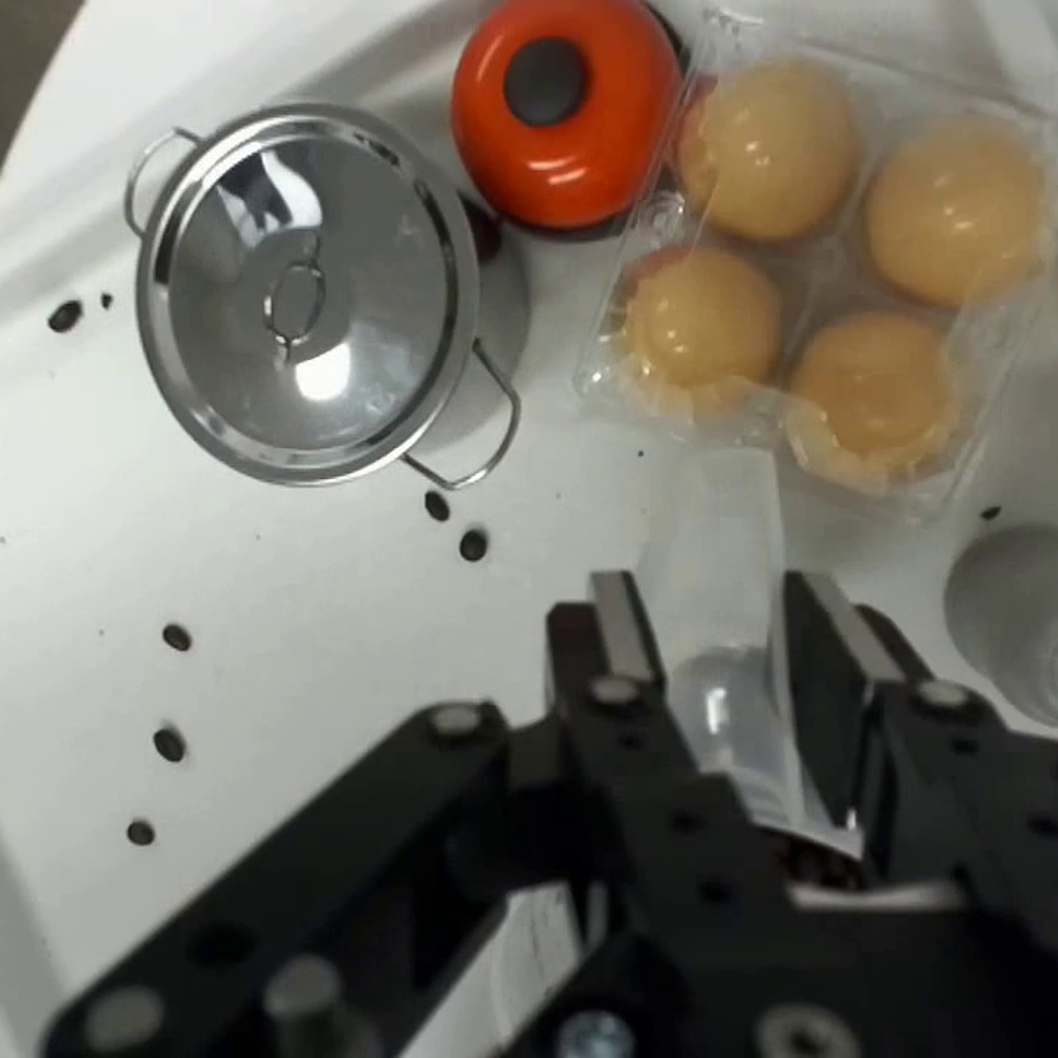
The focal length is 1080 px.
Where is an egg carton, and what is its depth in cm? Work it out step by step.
Position in the image: (910, 105)
Endpoints: (644, 193), (1032, 337)
Size in the image = √((1032 − 644)² + (337 − 193)²) = 414 px
True size ≈ 10.7 cm
Distance = focal length × true size ÷ size in the image = 1080 × 10.7 ÷ 414 = 27.9 cm
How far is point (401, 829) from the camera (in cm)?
10.4
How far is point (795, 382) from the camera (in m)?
0.27
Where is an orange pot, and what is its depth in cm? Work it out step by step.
Position in the image: (563, 93)
Endpoints: (451, 116), (667, 116)
Size in the image = 667 − 451 = 216 px
True size ≈ 6.0 cm
Distance = focal length × true size ÷ size in the image = 1080 × 6.0 ÷ 216 = 30.0 cm
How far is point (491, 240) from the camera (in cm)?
32.5
